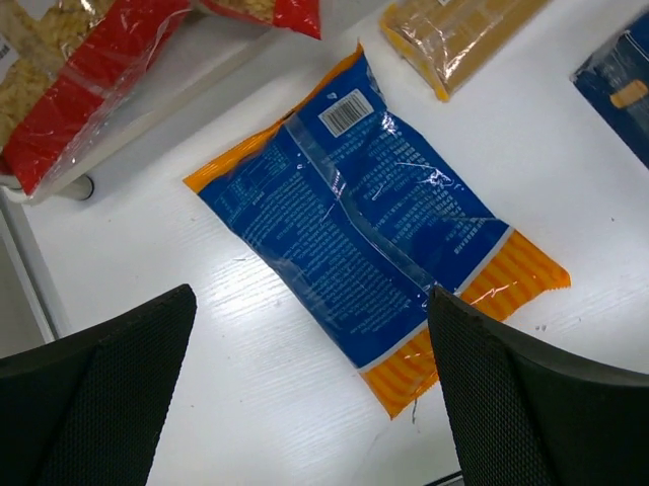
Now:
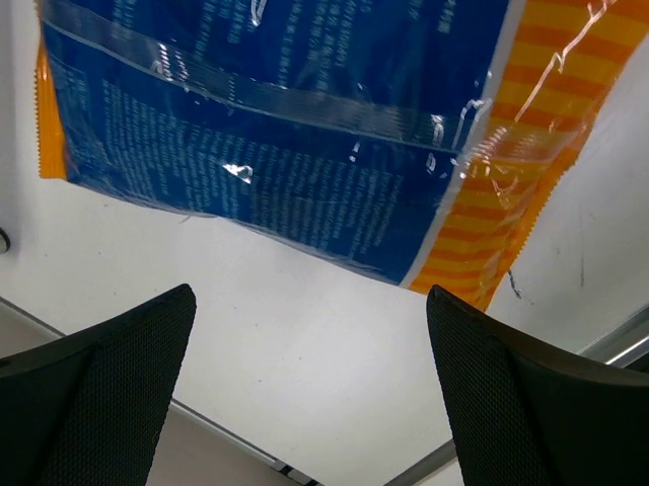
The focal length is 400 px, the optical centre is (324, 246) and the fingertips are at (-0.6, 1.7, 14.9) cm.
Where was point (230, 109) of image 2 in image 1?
[349, 223]
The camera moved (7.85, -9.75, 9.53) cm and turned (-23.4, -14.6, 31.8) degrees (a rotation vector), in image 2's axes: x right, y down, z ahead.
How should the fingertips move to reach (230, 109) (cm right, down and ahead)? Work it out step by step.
In image 1: (349, 223)
Lens distortion: small
Without the rotation = (349, 223) rotated by (23.4, 14.6, -31.8) degrees = (392, 5)
Parallax in x = 392 - 230 = 162 px
Pixels from centre = 392 - 324 = 68 px
Depth = (focal length * move right - pixels from centre * move ahead) / parallax = (400 * 7.85 - 68 * 9.53) / 162 = (3140 - 648.04) / 162 = 2491.96 / 162 = 15.4 cm
Right of the camera = (x - centre x) * depth / focal length = (230 - 324) * 15.4 / 400 = -3.6 cm
Down from the camera = (y - centre y) * depth / focal length = (109 - 246) * 15.4 / 400 = -5.3 cm
Offset = (right, down, depth) - fingertips = (-3.6, -5.3, 15.4) - (-0.6, 1.7, 14.9) = (-3.0, -7.0, 0.5) cm
Between the fingers? no
